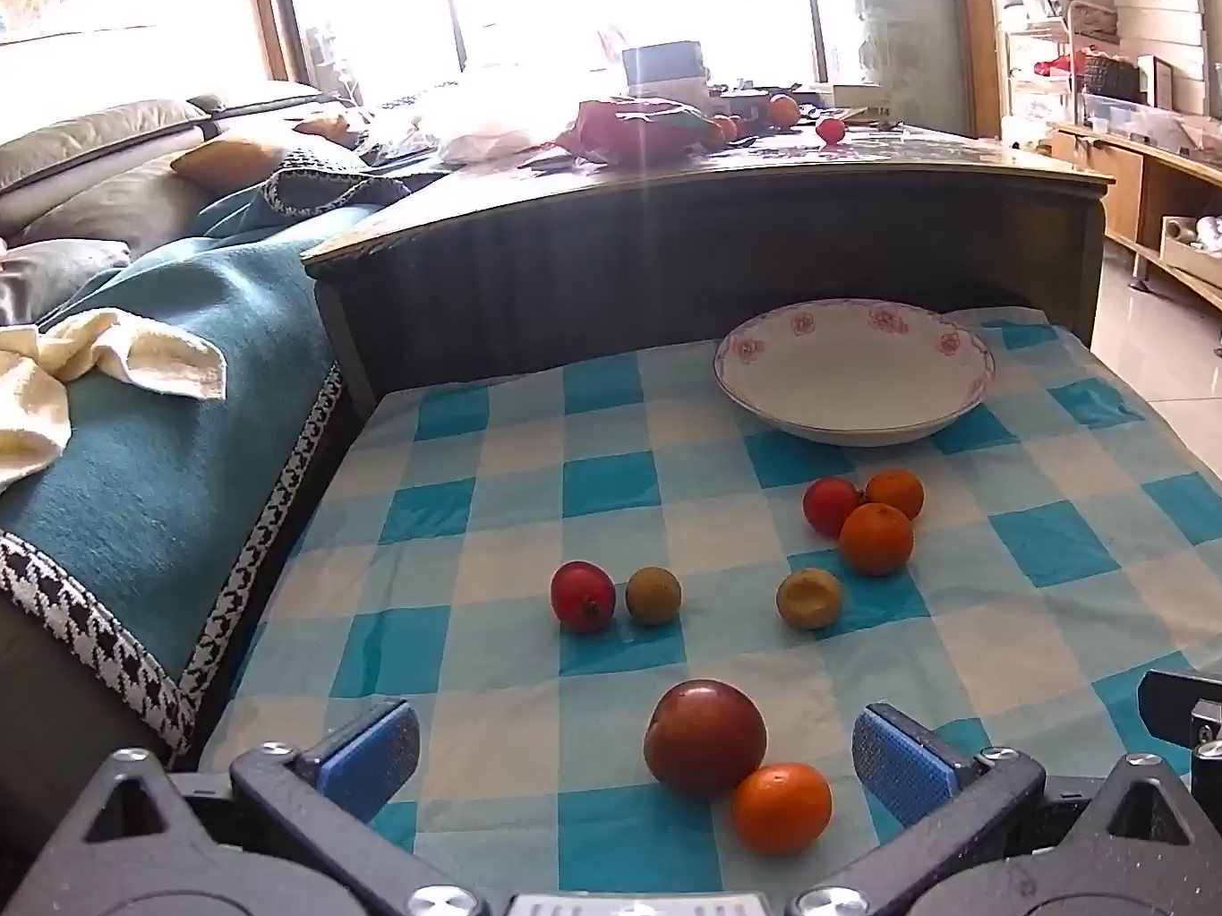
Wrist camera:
How wide is the yellowish fruit at pixel x=808, y=598, for grasping purposes in centimeters?
Answer: approximately 2.9 cm
How wide is the small red fruit at pixel x=583, y=595 where the fingers would close on it in centimeters?
Answer: approximately 2.8 cm
Next: the small red fruit at pixel x=583, y=595 or the large dark red fruit at pixel x=704, y=736, which is closer to the camera?
Answer: the large dark red fruit
For the log: distance between the large dark red fruit at pixel x=704, y=736 and the teal throw at pixel x=154, y=431 in centimeters?
Answer: approximately 29.7 cm
